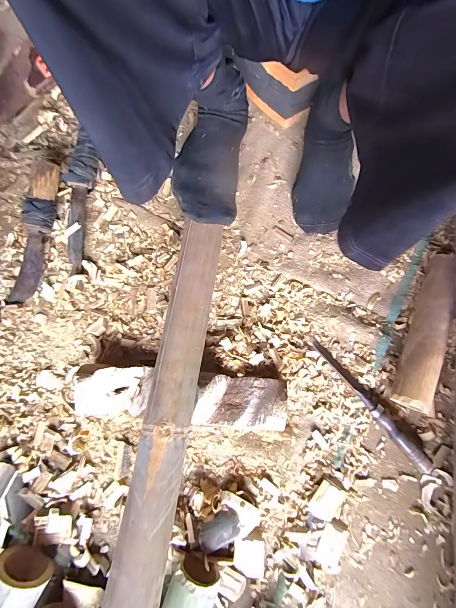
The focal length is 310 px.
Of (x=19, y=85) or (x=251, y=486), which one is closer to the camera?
(x=251, y=486)

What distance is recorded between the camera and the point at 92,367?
0.45 metres

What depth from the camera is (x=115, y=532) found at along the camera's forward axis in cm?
43.9

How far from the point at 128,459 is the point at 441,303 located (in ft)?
1.68

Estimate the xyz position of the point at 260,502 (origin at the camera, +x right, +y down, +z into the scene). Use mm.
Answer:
(46, 281, 441)

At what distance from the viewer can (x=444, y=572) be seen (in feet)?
1.39

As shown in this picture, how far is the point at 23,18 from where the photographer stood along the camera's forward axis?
0.18 metres

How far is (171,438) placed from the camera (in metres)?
0.37

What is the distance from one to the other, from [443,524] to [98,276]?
62.7 cm

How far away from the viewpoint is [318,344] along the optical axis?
0.49 metres

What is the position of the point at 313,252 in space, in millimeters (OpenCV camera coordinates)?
(142, -86, 517)

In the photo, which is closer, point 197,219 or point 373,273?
point 197,219

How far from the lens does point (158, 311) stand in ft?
1.63

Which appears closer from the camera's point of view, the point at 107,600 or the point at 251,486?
the point at 107,600

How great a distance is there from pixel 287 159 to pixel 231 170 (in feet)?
0.50

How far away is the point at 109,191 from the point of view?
20.82 inches

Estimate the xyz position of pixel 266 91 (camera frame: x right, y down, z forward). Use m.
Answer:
(0.063, -0.351, 0.513)

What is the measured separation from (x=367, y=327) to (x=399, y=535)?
29.5 centimetres

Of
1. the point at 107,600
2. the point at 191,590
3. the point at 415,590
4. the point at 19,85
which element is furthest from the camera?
the point at 19,85

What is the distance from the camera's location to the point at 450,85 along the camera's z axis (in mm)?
179

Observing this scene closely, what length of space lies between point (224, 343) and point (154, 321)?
0.12m

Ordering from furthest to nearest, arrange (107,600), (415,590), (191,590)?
(415,590), (191,590), (107,600)

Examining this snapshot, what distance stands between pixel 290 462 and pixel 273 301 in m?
0.24
